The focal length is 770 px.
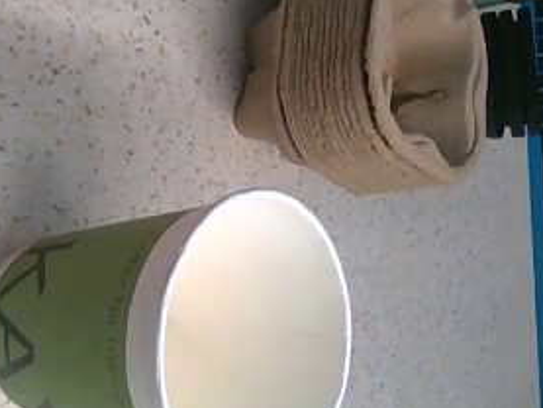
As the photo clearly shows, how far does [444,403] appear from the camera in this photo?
554mm

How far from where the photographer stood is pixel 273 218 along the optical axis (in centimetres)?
23.8

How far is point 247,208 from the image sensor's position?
228 millimetres

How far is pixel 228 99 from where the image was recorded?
38.3 cm

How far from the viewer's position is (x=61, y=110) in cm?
30.2

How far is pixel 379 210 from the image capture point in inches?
19.55

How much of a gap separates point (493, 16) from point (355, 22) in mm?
241

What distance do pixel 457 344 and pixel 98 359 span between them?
42.2 centimetres

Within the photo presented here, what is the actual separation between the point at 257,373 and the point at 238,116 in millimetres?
157

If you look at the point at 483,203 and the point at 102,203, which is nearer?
the point at 102,203

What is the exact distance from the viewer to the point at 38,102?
29.3cm

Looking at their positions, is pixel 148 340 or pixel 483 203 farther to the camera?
pixel 483 203

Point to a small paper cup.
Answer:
(163,357)

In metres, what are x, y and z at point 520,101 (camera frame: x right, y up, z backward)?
(0.168, 0.069, -0.516)

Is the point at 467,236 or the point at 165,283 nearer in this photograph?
the point at 165,283

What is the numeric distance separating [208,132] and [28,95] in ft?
0.336

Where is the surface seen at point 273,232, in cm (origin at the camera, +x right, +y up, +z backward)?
(0.1, -0.9, -24.5)

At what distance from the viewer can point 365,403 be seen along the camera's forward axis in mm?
468
